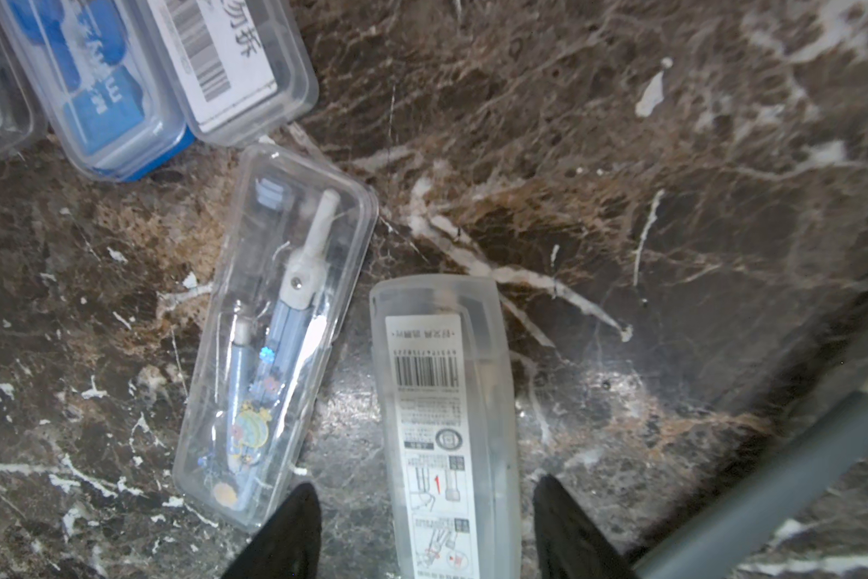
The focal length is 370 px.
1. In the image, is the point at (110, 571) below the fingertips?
Yes
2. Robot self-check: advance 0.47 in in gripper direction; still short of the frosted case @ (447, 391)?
Yes
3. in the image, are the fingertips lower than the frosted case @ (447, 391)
Yes
